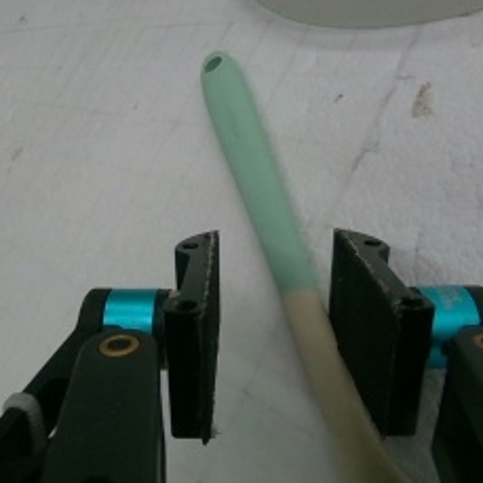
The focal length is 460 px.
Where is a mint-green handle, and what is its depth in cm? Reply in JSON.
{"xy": [241, 131], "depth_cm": 14.8}
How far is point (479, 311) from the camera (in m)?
0.073
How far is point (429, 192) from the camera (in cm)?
10.9
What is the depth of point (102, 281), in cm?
16.0
